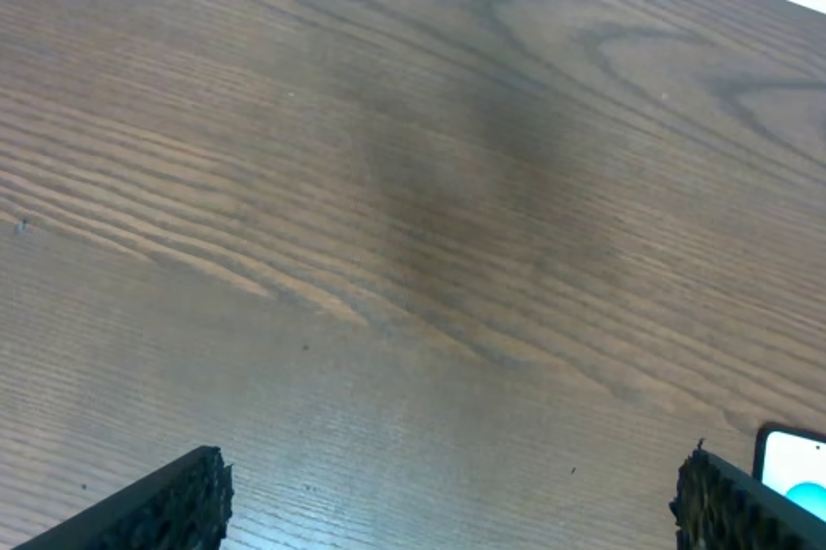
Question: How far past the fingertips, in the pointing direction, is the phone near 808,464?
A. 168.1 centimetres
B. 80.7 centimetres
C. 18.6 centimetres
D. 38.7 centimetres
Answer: C

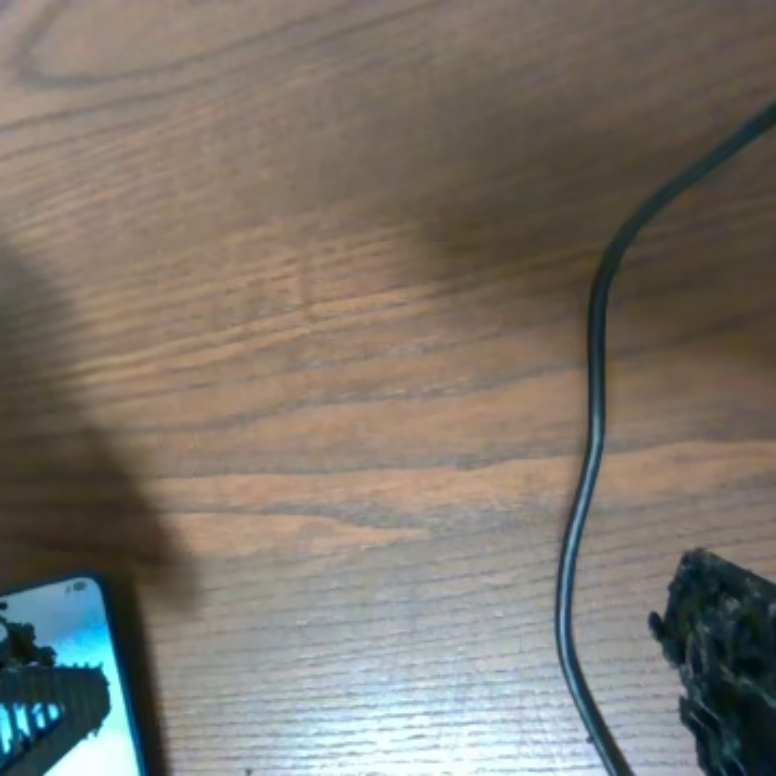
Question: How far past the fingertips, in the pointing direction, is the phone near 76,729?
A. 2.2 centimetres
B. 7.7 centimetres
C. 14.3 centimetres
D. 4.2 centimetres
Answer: B

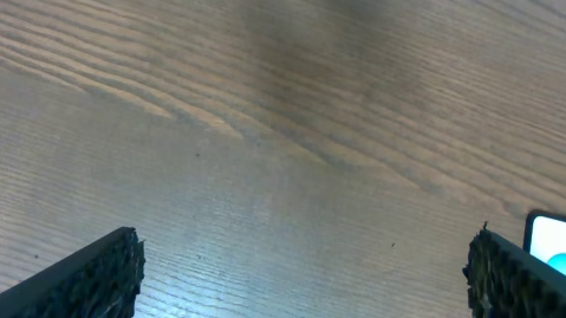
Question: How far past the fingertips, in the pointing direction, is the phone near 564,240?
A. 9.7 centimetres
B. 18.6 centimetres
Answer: B

